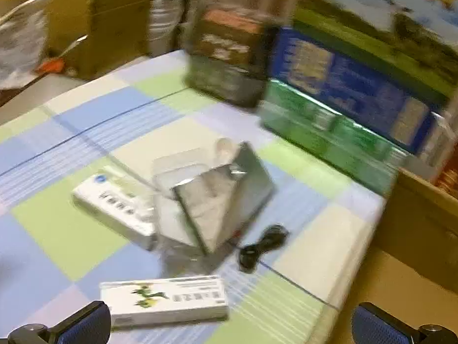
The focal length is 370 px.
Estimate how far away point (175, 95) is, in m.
0.66
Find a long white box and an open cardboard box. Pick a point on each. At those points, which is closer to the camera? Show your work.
Long white box: pixel (165, 300), depth ≈ 35.0 cm
Open cardboard box: pixel (450, 240), depth ≈ 41.6 cm
Depths: 35.0 < 41.6
Closer: long white box
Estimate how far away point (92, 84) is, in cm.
64.2
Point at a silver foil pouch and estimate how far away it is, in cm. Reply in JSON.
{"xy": [225, 200], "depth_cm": 41.8}
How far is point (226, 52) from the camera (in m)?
0.60
